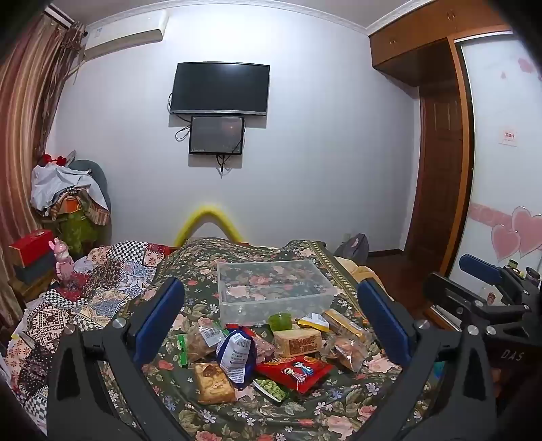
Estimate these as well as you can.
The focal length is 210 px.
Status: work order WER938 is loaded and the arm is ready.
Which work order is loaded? WER938
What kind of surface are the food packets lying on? They are lying on a dark green floral fabric cover.
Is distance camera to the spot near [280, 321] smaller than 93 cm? Yes.
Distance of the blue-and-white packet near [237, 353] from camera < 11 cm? No.
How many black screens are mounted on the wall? There are two black screens on the wall.
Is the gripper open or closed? The gripper is open.
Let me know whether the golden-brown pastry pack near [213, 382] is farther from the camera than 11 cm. Yes.
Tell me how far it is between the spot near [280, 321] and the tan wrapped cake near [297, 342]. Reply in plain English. I get 7.8 cm.
